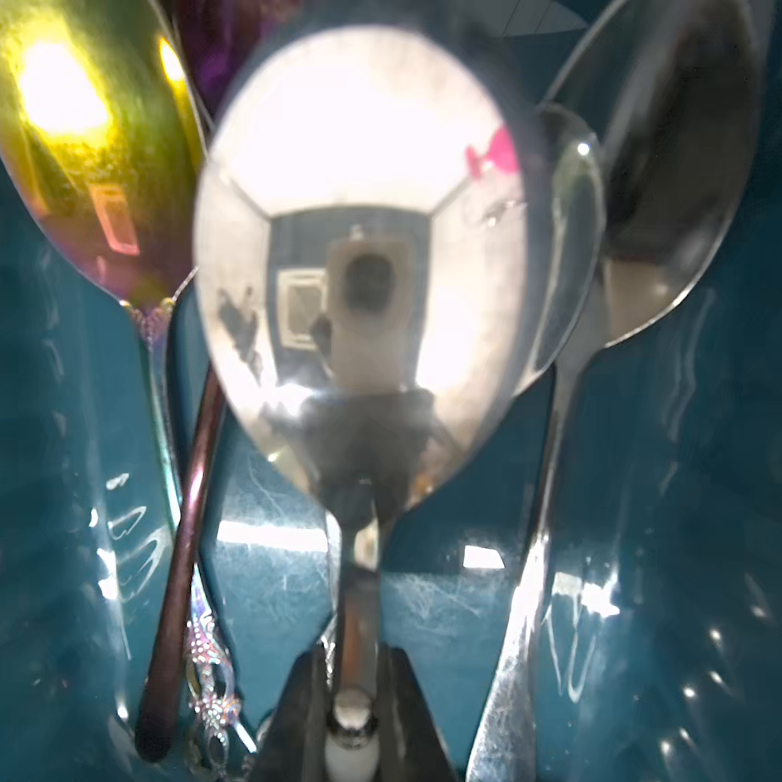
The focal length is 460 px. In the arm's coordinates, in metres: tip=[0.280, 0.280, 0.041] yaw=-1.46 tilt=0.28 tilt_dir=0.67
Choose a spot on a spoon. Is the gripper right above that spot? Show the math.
Spoon: at (660, 73)
Going straight down, the gripper lands at: (353, 675)
Offset right in the image ≈ 0.046 m
Offset up in the image ≈ 0.103 m
Image right, in the arm's axes = (cos(yaw), sin(yaw)) = (cos(-1.46), sin(-1.46)) = (0.111, -0.994)
Image up, in the arm's axes = (-sin(yaw), cos(yaw)) = (0.994, 0.111)
Move = offset right × image right + offset up × image up = 0.046 × (0.111, -0.994) + 0.103 × (0.994, 0.111) = (0.107, -0.034) m
Goal = tip + move = (0.280, 0.280) + (0.107, -0.034) = (0.387, 0.246) m
Distance to move = √(0.107² + (-0.034)²) = 0.112 m
Lined up (within 0.02 m)? 0.112 ≥ 0.02, so no
